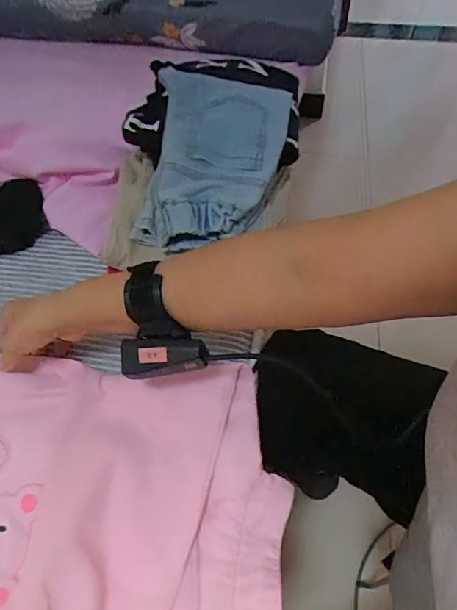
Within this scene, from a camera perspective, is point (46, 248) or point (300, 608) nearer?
point (46, 248)

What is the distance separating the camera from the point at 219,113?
556 millimetres

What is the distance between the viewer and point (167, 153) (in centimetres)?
51.8

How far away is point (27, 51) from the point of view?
0.957 metres

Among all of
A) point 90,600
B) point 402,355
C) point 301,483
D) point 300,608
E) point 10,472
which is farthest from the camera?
point 301,483

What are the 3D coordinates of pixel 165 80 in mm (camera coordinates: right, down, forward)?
(-78, -280, 577)

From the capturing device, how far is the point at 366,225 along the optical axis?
300 millimetres

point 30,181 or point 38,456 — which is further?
point 30,181

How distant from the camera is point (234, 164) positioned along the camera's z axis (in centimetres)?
52.7

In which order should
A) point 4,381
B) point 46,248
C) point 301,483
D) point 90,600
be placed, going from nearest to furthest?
1. point 90,600
2. point 4,381
3. point 46,248
4. point 301,483

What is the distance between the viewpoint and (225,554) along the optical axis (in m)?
0.363

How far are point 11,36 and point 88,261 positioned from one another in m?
0.735

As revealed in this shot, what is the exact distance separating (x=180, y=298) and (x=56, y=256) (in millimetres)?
293

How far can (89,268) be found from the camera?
1.892 feet

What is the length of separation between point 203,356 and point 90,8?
808 millimetres

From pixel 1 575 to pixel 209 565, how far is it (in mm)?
169

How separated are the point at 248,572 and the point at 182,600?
5.3cm

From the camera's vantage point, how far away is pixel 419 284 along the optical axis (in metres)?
0.294

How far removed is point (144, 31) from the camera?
36.78 inches

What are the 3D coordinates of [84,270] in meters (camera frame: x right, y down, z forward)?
(-0.180, -0.043, 0.577)

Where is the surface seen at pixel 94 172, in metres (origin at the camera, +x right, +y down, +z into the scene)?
(-0.180, -0.178, 0.621)

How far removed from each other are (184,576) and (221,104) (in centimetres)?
50.4

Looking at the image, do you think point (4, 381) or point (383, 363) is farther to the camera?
point (383, 363)
